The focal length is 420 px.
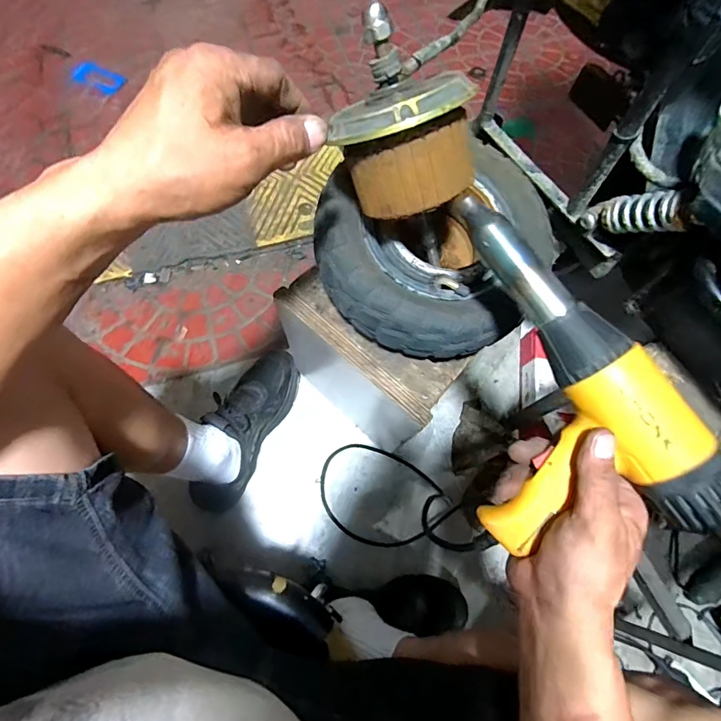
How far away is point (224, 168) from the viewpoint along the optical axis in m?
0.23

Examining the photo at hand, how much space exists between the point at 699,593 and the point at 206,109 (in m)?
0.95

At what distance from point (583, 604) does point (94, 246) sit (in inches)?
14.16

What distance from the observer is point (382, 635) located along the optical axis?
20.51 inches

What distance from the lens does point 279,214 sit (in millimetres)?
930

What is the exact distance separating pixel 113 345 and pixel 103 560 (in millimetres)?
571

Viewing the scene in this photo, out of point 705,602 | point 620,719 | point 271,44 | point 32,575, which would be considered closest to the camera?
point 620,719

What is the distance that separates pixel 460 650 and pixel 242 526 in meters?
0.40

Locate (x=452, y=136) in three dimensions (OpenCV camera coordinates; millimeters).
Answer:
(70, -170, 321)

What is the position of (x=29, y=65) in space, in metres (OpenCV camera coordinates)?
(-0.900, -0.803, 1.149)

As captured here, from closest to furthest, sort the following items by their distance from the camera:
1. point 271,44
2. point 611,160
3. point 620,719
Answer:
point 620,719 → point 611,160 → point 271,44

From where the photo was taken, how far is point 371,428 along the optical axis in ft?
2.53

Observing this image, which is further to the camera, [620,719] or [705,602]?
[705,602]

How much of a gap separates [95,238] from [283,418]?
55.4 centimetres

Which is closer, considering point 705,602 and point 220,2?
point 705,602

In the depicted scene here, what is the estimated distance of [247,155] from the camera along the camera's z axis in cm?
23.7

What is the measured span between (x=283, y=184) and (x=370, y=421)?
1.867 feet

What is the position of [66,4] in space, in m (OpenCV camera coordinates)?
(-0.901, -1.091, 1.294)

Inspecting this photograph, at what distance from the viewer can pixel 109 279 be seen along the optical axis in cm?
84.9

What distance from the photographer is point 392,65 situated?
0.32 m

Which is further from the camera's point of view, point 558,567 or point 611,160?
point 611,160

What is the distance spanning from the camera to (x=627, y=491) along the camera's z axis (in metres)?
0.30

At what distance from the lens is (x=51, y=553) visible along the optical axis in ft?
1.01
